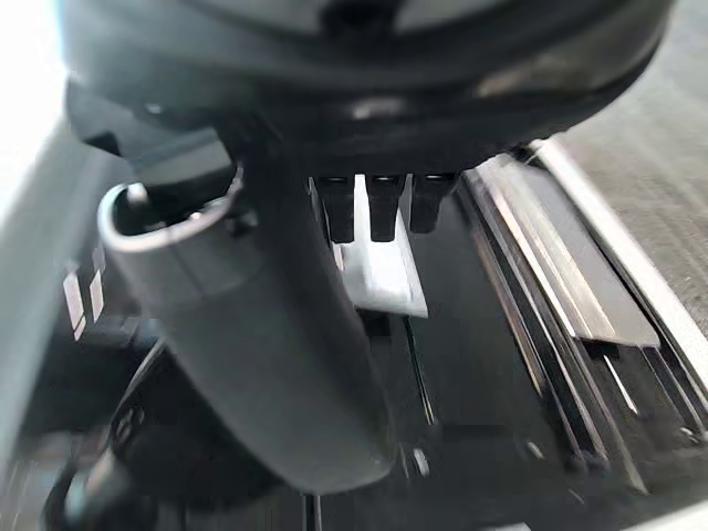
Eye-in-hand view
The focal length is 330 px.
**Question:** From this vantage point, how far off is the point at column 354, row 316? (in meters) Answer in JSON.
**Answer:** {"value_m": 0.076}

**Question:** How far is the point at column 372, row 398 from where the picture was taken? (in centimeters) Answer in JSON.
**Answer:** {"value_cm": 7.5}

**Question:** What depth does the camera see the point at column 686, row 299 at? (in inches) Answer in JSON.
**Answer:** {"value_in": 18.2}

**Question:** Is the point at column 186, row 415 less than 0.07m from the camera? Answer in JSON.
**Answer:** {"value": false}

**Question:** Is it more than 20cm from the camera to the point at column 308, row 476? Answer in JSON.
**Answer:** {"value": false}

